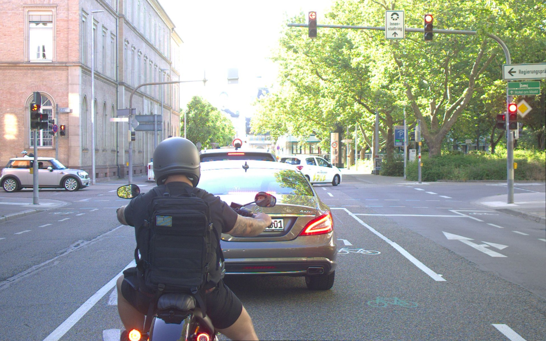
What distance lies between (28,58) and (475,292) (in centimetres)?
4070

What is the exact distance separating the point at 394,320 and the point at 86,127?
40.8m

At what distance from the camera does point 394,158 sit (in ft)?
237

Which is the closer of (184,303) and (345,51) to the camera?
(184,303)

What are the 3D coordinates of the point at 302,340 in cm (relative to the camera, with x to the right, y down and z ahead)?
(26, 142, 802)

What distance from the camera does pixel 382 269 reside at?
13.0m

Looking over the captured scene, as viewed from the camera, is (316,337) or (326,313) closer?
(316,337)

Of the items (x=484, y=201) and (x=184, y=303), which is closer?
(x=184, y=303)

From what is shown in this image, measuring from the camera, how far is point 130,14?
6059cm

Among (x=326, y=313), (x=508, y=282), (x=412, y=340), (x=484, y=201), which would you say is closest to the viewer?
(x=412, y=340)

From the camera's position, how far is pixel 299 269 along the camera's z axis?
9.81 metres

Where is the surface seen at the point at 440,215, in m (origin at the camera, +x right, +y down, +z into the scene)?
(4.33, 1.23, 24.90)

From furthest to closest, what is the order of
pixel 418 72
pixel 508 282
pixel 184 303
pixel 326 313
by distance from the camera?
pixel 418 72 > pixel 508 282 > pixel 326 313 > pixel 184 303

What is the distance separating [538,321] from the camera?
29.7 ft

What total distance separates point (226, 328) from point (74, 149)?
145 ft

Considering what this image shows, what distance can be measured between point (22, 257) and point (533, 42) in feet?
131

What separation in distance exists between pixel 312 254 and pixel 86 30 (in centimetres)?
4046

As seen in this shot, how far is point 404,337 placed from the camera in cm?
824

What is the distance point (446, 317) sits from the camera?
30.2ft

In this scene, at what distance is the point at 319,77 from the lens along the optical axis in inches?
3039

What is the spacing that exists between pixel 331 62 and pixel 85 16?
3065cm

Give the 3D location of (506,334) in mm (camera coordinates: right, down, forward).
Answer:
(2032, 1433, 8402)

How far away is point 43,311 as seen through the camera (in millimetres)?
9550
